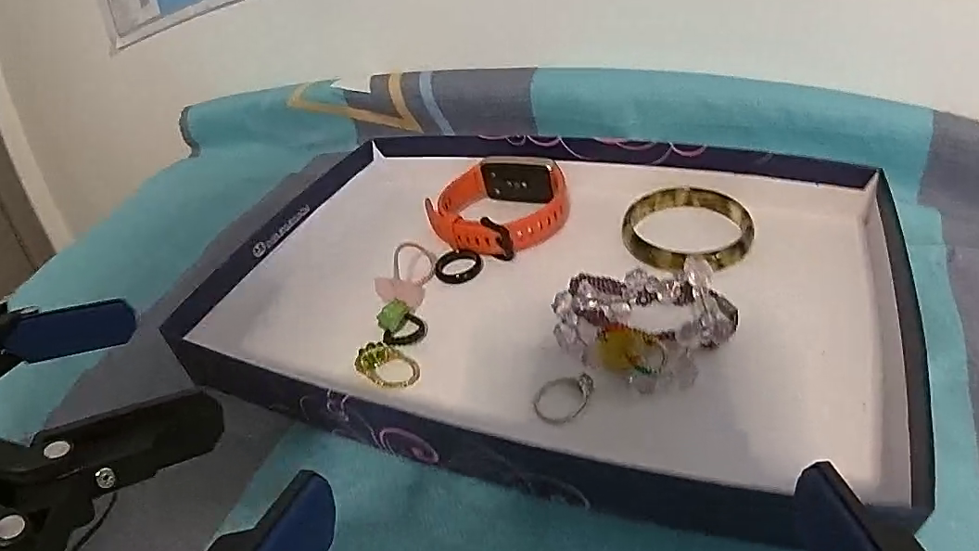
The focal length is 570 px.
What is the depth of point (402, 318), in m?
0.23
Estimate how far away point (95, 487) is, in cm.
9.0
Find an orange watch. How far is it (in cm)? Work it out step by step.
Location: (497, 179)
Edge pixels: (442, 240), (561, 173)
Size in the image = sqrt((561 - 442)^2 + (240 - 173)^2) = 137 px
Actual size ≈ 6.9 cm
Distance = focal length * actual size / size in the image = 570 * 6.9 / 137 = 28.7 cm
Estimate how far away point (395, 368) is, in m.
0.22
